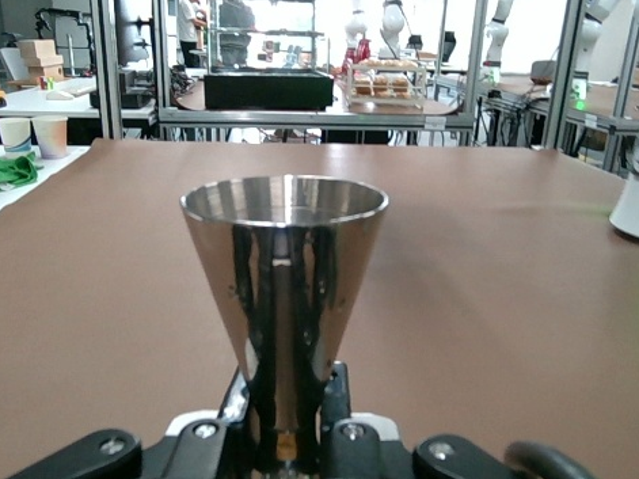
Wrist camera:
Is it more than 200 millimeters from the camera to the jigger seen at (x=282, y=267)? No.
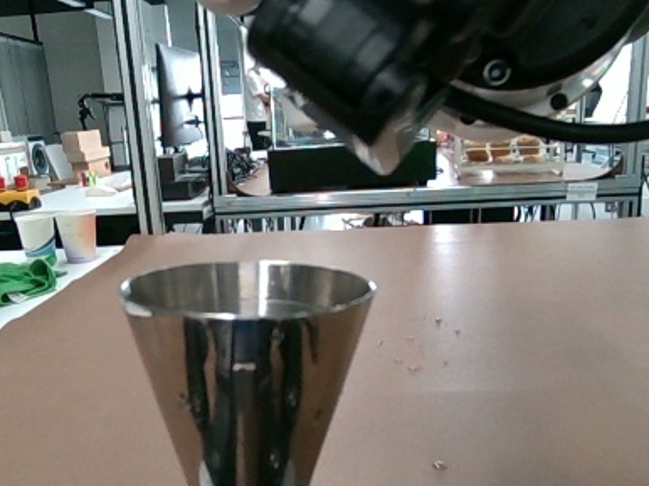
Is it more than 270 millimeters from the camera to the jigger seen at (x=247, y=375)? No.
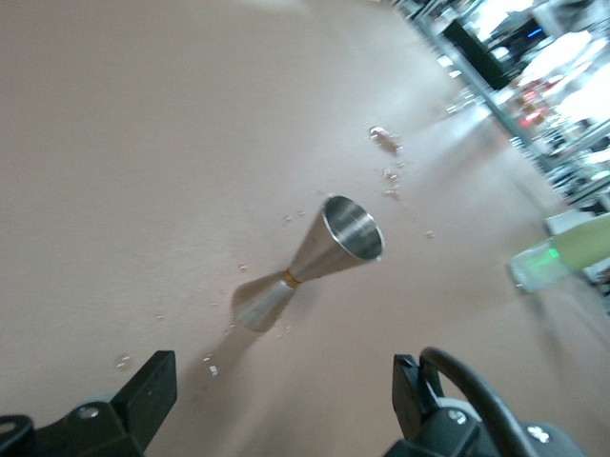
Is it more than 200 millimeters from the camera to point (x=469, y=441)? No.
